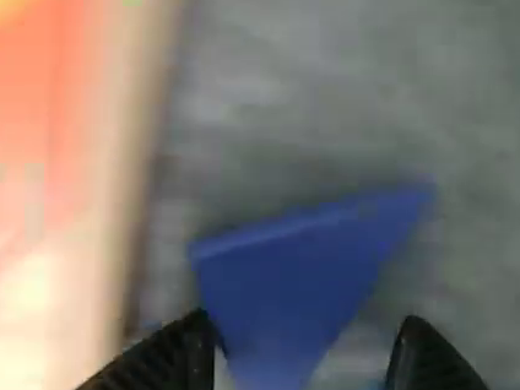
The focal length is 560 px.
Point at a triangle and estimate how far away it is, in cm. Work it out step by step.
Position in the image: (294, 280)
Endpoints: (228, 230), (353, 318)
Size in pixels = √((353 - 228)² + (318 - 230)²) = 153 px
Real size ≈ 3.0 cm
Distance = focal length × real size / size in pixels = 560 × 3.0 / 153 = 11.0 cm
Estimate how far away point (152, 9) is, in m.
0.09
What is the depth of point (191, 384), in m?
0.11
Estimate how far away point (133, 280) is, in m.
0.12
